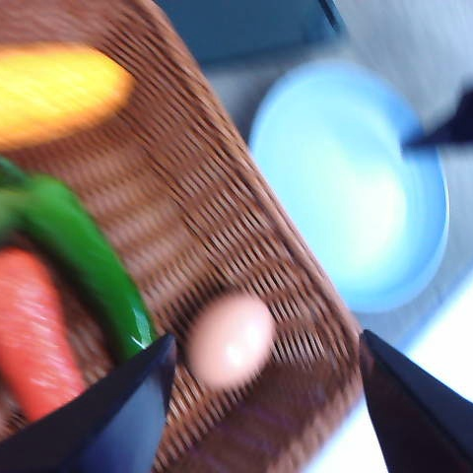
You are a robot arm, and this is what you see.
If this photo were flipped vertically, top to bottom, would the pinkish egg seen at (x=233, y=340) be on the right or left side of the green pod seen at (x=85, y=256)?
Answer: right
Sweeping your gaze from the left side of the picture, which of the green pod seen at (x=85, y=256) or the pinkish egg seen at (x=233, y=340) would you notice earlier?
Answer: the green pod
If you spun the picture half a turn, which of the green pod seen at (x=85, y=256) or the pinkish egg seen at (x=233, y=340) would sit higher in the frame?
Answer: the pinkish egg
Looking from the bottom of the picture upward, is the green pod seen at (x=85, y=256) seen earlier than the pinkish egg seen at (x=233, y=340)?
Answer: no
